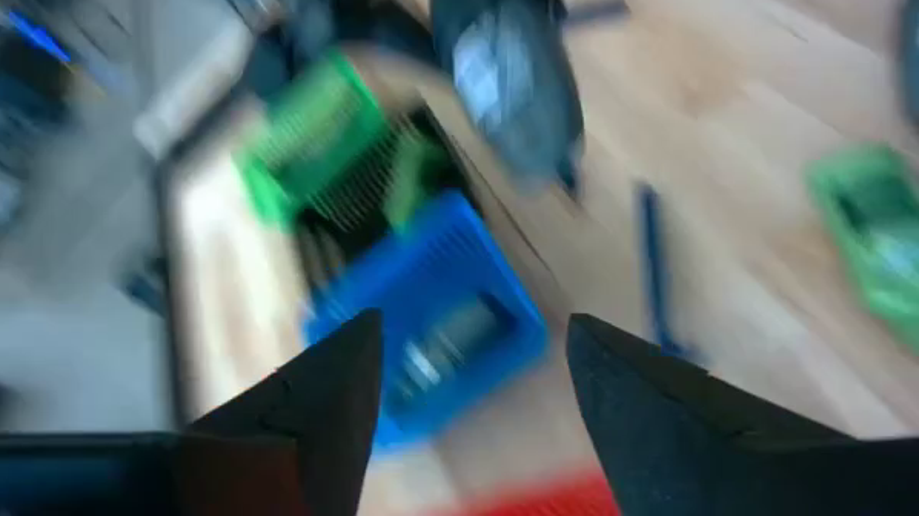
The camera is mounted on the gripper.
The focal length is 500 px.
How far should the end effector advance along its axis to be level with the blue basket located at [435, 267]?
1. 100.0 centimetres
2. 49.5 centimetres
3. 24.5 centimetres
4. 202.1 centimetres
3.
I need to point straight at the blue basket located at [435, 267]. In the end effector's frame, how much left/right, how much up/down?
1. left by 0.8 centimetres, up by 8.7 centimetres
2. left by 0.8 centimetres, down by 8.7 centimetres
2.
